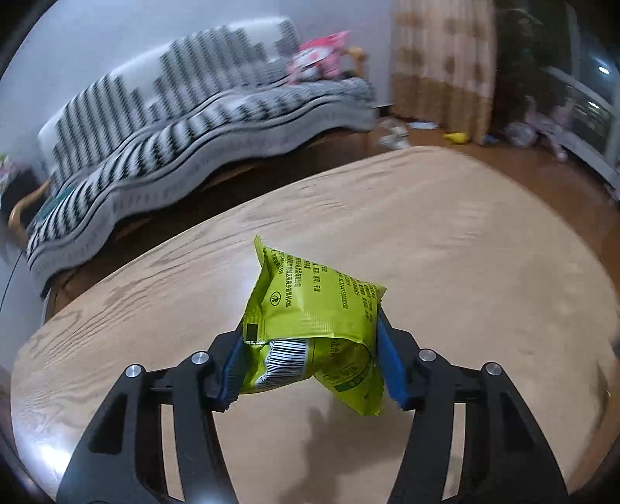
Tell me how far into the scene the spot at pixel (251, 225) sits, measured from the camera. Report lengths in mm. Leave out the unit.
299
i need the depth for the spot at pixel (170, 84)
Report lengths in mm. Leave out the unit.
802
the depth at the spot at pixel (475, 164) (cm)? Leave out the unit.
35
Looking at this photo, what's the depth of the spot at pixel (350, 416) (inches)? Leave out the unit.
6
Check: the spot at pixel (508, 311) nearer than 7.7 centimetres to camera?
No.
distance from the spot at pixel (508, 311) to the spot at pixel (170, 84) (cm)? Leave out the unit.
140
